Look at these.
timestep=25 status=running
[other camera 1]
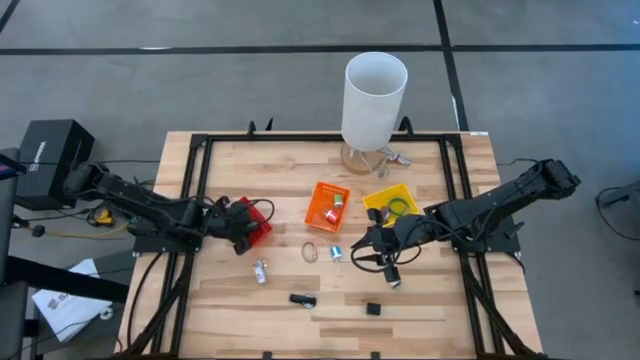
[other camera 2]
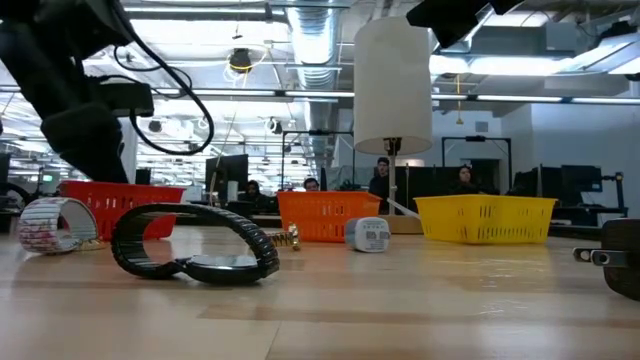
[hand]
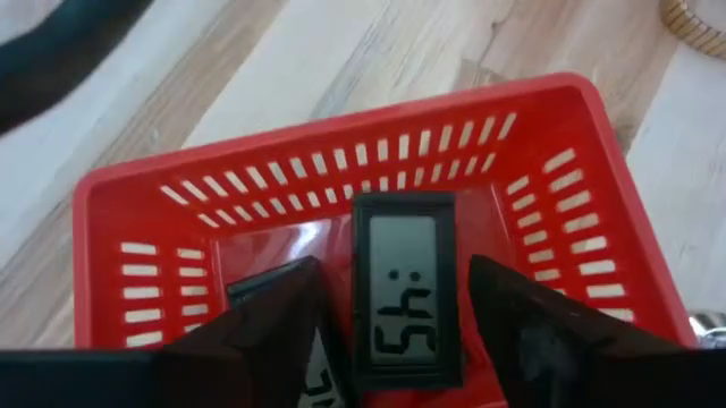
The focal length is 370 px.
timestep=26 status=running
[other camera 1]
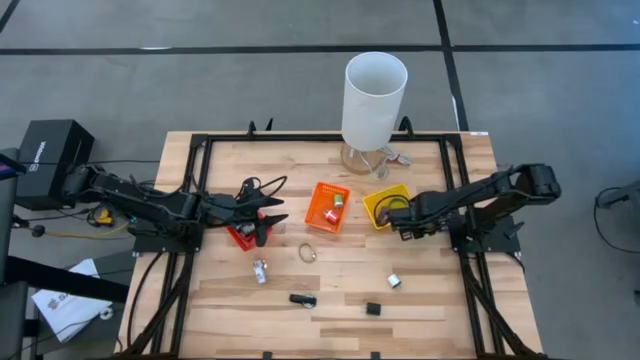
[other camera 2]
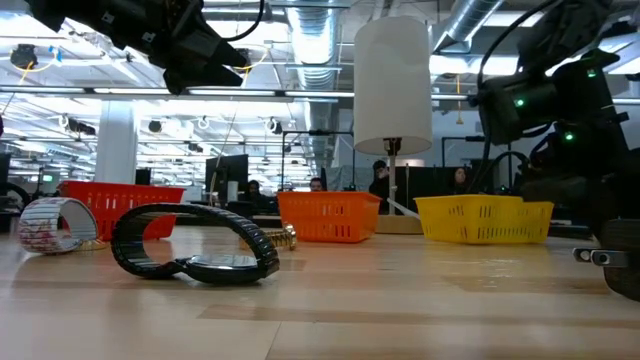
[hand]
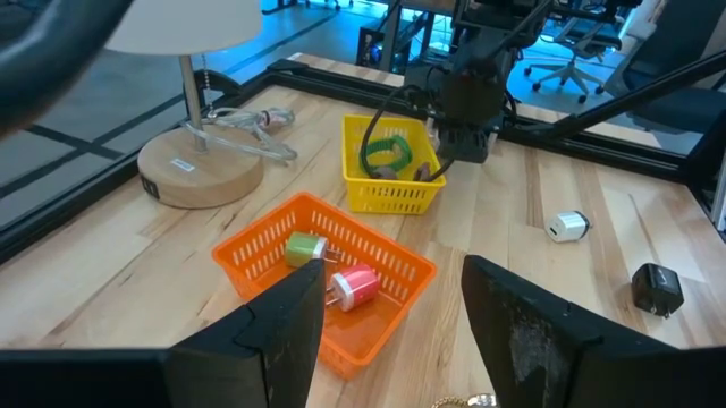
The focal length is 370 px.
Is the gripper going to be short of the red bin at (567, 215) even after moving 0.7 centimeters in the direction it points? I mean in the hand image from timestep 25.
yep
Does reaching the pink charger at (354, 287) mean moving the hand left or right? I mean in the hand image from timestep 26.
left
